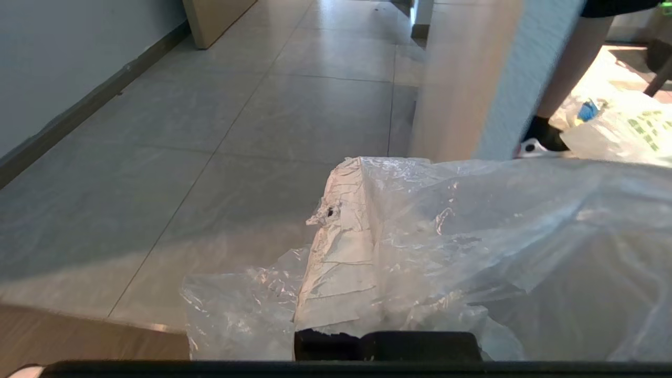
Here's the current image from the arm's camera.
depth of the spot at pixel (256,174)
It's roughly 1148 mm from the lens.
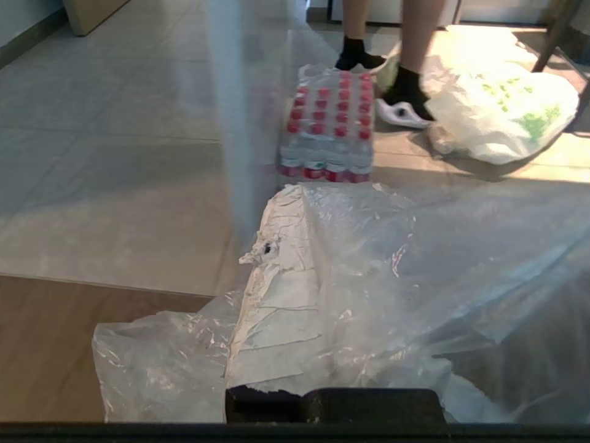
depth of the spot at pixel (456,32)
It's roughly 2168 mm from the lens.
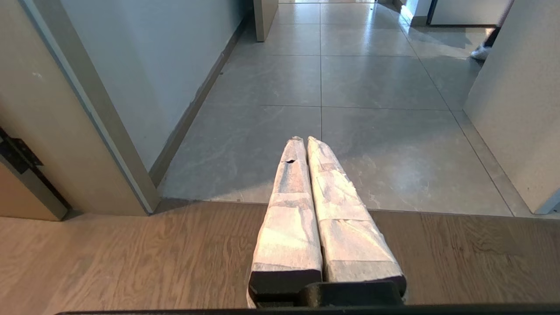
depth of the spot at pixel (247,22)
It's roughly 2410 mm from the lens.
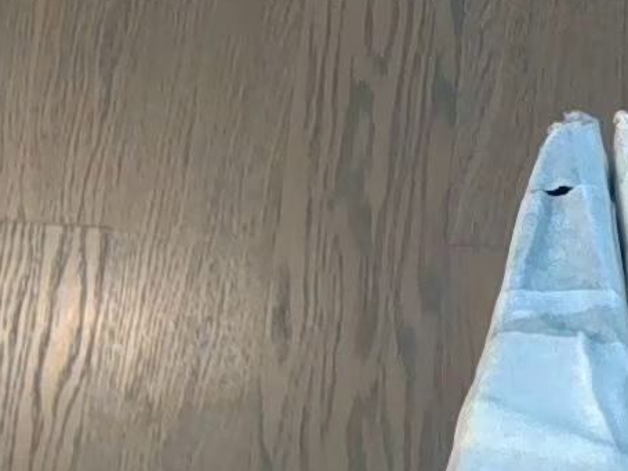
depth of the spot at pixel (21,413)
It's roughly 758 mm from the lens.
